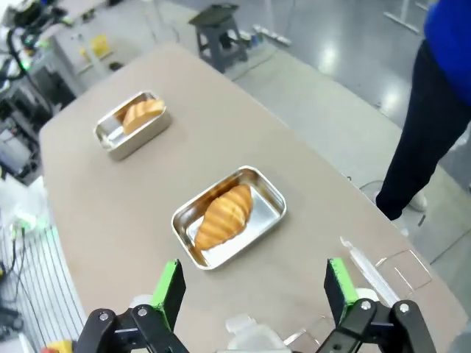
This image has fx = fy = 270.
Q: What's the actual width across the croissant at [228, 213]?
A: About 73 millimeters across.
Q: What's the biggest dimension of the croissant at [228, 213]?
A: I'd put the croissant at [228, 213] at 124 millimeters.
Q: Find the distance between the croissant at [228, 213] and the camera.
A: It's 459 millimeters away.
